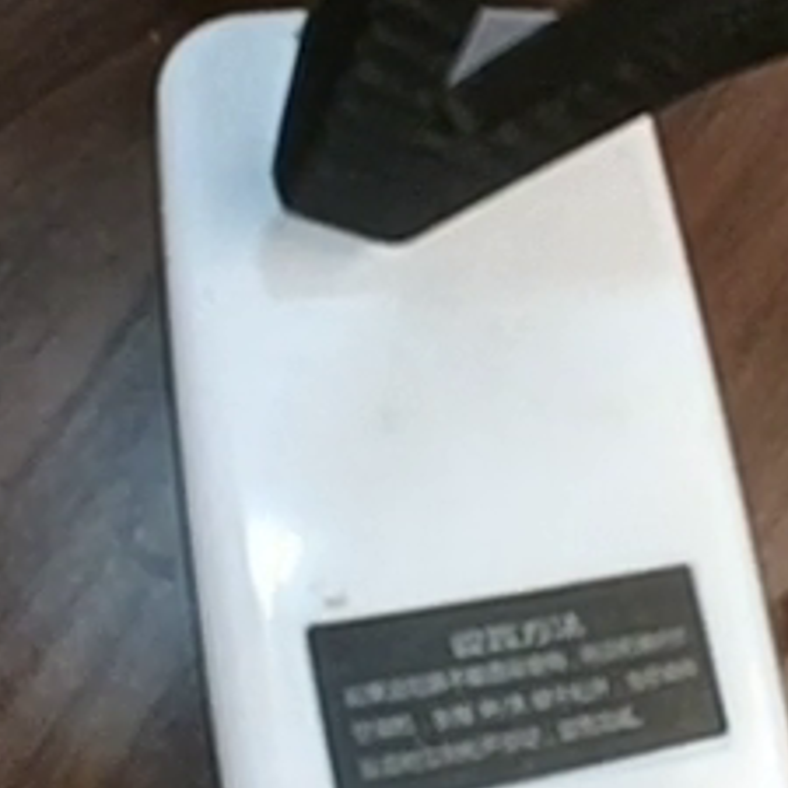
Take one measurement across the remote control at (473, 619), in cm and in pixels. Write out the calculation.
Real size ≈ 5.3 cm
Edge pixels: (205, 669), (759, 566)
Apparent size = sqrt((759 - 205)^2 + (669 - 566)^2) = 563 px
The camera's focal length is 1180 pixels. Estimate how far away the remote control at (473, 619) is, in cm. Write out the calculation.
Depth = focal length * real size / apparent size = 1180 * 5.3 / 563 = 11.1 cm
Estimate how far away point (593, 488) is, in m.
0.110
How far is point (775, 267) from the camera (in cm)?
14.6
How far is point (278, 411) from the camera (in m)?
0.105
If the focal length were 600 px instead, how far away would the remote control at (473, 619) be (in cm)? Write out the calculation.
Depth = focal length * real size / apparent size = 600 * 5.3 / 563 = 5.6 cm
